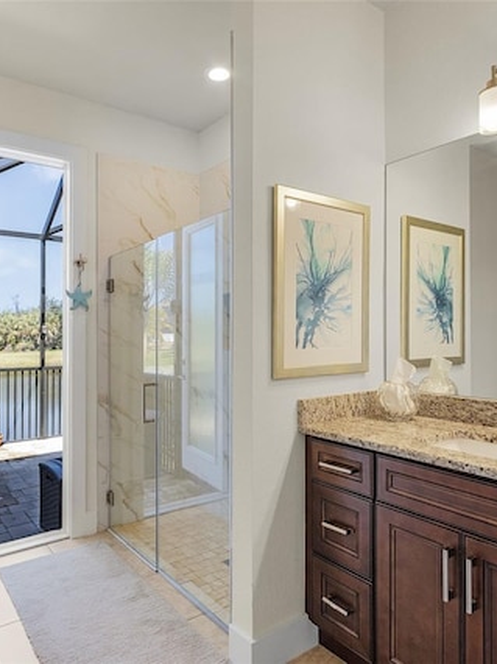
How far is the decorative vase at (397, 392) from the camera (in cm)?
205.9
